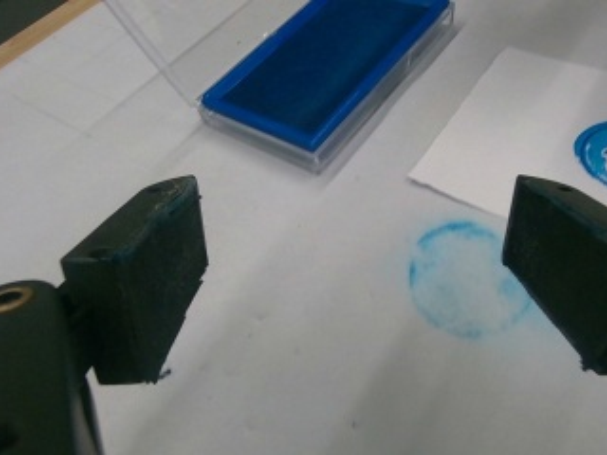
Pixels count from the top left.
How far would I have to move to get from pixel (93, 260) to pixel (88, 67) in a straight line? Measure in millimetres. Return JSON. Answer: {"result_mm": 305}
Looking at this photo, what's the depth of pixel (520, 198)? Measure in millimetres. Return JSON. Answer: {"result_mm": 93}
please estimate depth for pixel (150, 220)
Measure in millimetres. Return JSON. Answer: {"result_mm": 82}
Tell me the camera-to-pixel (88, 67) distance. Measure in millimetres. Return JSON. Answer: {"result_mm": 319}
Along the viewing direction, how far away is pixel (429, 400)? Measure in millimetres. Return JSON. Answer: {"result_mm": 134}
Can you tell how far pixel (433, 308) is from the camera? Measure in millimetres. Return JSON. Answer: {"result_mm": 151}
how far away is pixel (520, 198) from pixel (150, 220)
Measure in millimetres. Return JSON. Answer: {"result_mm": 81}
